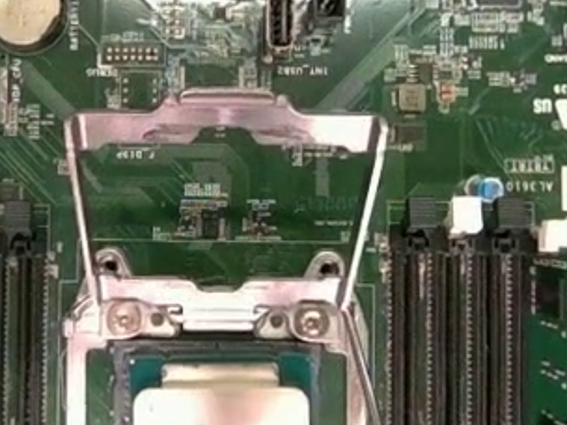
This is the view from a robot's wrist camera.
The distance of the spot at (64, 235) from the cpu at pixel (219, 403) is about 5.7cm.
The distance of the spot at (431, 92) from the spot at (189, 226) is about 7.1cm.
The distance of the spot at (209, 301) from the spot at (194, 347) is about 1.2cm.
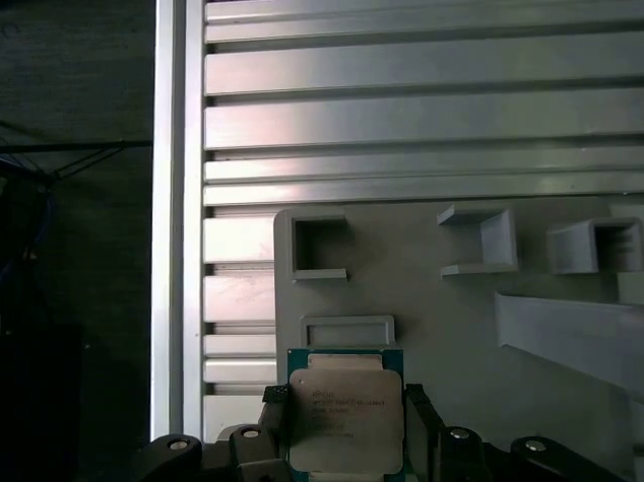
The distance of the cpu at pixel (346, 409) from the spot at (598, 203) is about 22.0cm.
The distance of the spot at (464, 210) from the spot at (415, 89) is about 10.5cm.
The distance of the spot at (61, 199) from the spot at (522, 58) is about 128.5cm.
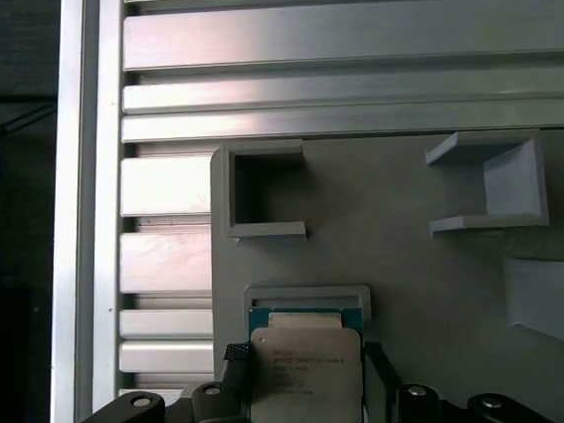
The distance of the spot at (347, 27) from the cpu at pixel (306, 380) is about 17.4cm.
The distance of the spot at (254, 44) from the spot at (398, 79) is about 7.9cm.
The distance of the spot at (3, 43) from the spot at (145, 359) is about 135.4cm.
